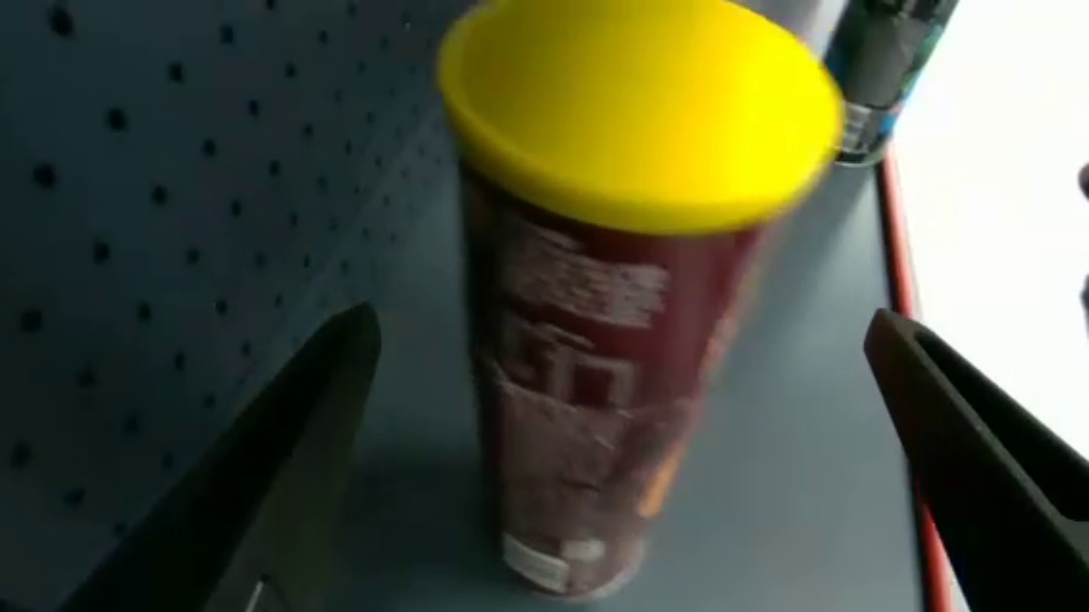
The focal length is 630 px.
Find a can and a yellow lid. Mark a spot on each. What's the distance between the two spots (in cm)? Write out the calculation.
Can: pixel (886, 37), depth ≈ 38.3 cm
Yellow lid: pixel (647, 108), depth ≈ 10.5 cm
Gap across the image ≈ 23.7 cm
Depth gap = 38.3 - 10.5 = 27.8 cm
Distance = sqrt(gap across the image^2 + depth gap^2) = sqrt(23.7^2 + 27.8^2) = 36.5 cm
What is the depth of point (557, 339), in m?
0.126
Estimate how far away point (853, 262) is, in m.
0.391
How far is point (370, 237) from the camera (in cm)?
33.3
